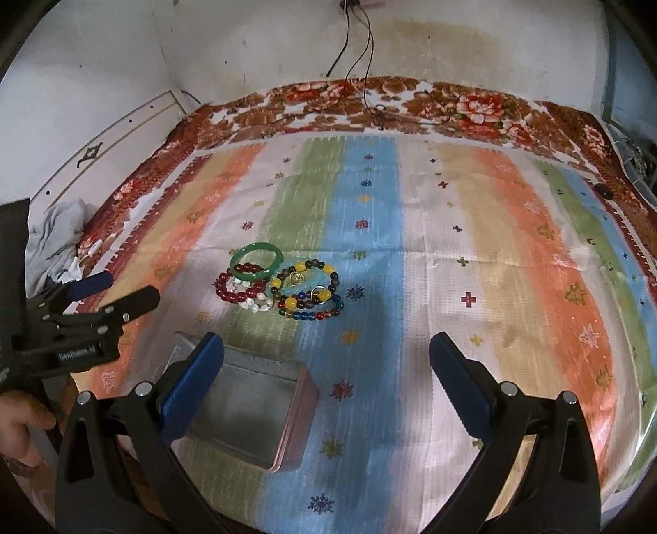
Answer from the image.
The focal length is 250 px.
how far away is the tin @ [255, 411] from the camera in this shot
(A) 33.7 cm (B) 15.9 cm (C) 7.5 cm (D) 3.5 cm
(B) 15.9 cm
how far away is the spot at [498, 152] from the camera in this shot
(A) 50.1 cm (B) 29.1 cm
(A) 50.1 cm
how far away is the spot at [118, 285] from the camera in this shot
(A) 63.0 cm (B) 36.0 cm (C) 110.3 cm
(B) 36.0 cm
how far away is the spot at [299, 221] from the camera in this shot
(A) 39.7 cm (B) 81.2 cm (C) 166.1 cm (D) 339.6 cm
(A) 39.7 cm
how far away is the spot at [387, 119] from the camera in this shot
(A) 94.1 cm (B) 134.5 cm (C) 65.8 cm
(C) 65.8 cm
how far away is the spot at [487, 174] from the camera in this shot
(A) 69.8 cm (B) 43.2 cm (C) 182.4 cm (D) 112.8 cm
(B) 43.2 cm
